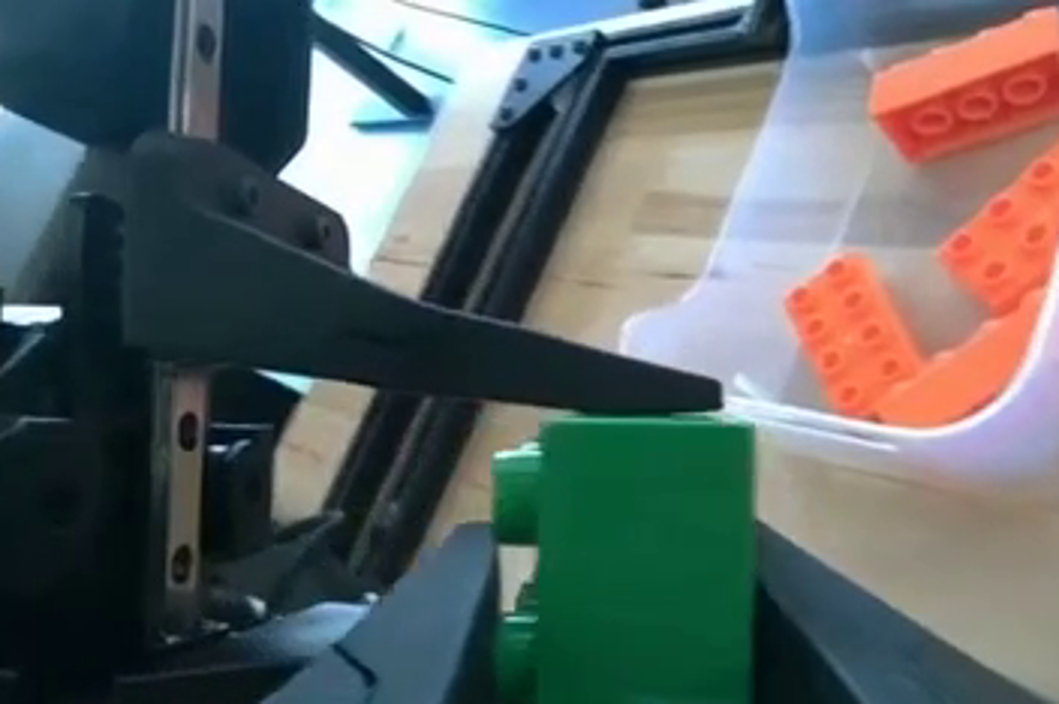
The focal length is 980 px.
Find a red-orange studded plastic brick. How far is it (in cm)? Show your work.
Location: (994, 85)
Edge pixels: (962, 43), (994, 140)
Span in pixels = sqrt((994 - 962)^2 + (140 - 43)^2) = 102 px
True span: about 3.8 cm
Distance = focal length * true span / span in pixels = 980 * 3.8 / 102 = 36.5 cm
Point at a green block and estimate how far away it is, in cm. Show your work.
Location: (648, 485)
Edge pixels: (536, 592), (752, 601)
Span in pixels = sqrt((752 - 536)^2 + (601 - 592)^2) = 216 px
True span: about 1.9 cm
Distance = focal length * true span / span in pixels = 980 * 1.9 / 216 = 8.6 cm
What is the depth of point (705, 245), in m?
0.464
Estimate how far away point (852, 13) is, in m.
0.426
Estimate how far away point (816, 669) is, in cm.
7.2
